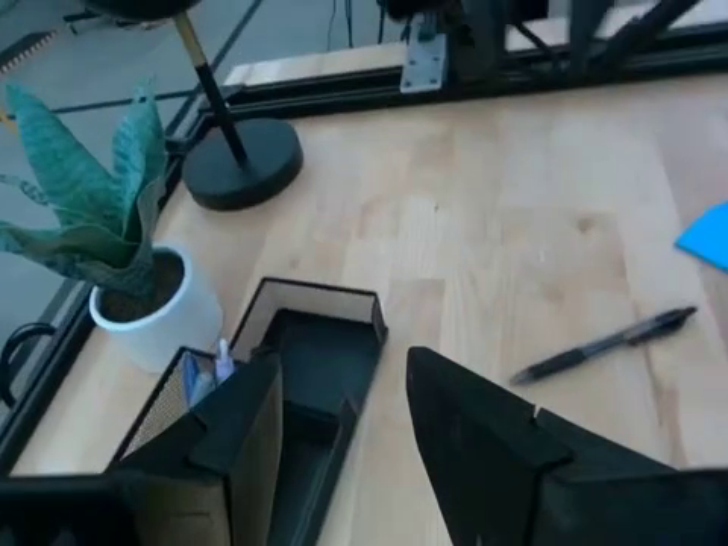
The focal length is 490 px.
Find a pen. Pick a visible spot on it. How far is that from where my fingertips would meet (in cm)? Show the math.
Where the fingertips would meet: pixel (340, 363), depth ~ 11.0 cm
Pen: pixel (663, 325), depth ~ 35.1 cm
Ahead = object depth - fingertip depth = 35.1 - 11.0 = 24.1 cm
Right of the fingertips ~ 25.6 cm
Down from the fingertips ~ 1.5 cm
Total distance = sqrt(ahead**2 + right**2 + down**2) = sqrt(24.1**2 + 25.6**2 + 1.5**2) = 35.2 cm
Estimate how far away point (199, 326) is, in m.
0.438
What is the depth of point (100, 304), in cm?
43.6
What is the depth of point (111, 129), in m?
2.780
